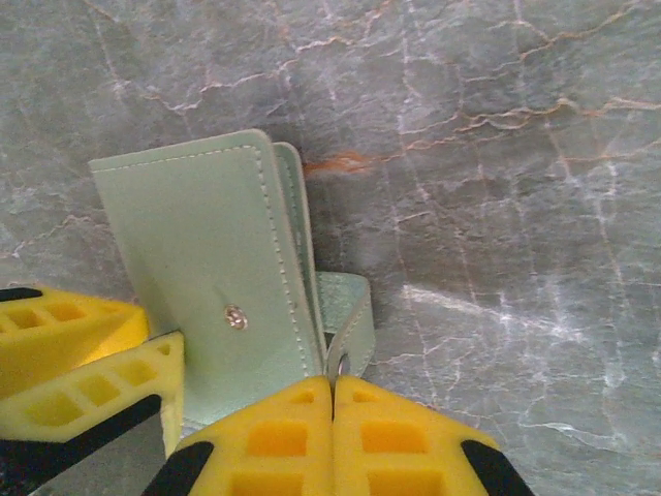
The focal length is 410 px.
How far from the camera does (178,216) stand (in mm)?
119

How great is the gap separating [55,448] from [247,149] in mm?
80

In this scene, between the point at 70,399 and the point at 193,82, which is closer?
the point at 70,399

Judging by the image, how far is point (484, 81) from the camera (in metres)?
0.096

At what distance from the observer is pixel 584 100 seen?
3.56 inches

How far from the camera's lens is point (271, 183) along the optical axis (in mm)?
100

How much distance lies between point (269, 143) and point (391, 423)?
68 mm

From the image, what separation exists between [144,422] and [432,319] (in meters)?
0.084

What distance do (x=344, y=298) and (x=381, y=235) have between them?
0.076 feet

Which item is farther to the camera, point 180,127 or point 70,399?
point 180,127

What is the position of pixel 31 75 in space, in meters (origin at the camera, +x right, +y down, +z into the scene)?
(-0.111, -0.062, 0.147)

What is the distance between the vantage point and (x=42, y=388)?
9.9 centimetres

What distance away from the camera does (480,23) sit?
0.303ft

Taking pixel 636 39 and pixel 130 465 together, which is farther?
pixel 130 465

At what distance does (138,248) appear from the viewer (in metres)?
0.135

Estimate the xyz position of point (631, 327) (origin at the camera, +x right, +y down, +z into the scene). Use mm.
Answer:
(76, 21, 103)

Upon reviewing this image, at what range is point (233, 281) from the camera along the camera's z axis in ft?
0.381

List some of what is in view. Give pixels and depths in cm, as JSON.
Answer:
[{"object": "pale sheen", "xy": [454, 302], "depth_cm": 11.8}, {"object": "wallet", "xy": [208, 258], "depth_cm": 11.8}]
